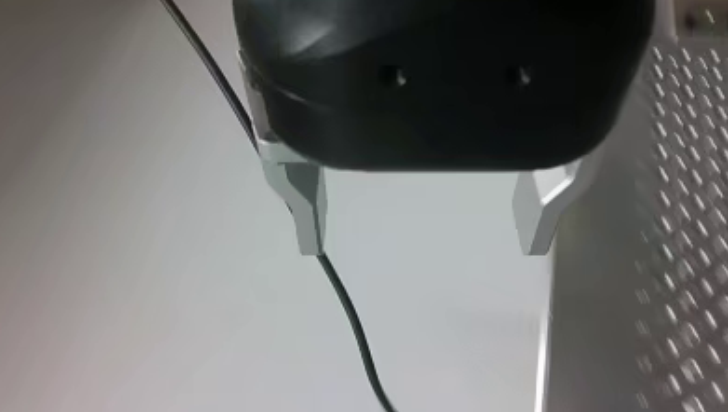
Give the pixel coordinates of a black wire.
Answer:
(352, 319)

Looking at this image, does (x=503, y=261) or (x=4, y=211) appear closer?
(x=503, y=261)

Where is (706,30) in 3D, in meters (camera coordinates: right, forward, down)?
(0.265, 0.435, -0.136)

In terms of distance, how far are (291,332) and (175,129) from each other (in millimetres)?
237

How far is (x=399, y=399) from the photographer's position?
0.32 meters

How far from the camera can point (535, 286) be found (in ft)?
1.12

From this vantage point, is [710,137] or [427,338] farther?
[710,137]

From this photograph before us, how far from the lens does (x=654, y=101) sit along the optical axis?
1.338 ft

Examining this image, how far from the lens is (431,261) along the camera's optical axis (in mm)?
366

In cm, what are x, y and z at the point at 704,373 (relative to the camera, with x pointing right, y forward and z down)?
(17.7, 28.9, 8.7)

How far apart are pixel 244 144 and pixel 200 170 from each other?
0.04 m

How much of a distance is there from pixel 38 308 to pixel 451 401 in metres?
0.30

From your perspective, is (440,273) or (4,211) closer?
(440,273)

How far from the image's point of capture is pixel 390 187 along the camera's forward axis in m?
0.41

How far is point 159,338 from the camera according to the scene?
374 mm

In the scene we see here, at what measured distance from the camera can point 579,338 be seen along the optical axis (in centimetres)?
31.2

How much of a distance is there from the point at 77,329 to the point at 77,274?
0.155 ft

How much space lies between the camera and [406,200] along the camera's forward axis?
0.40m
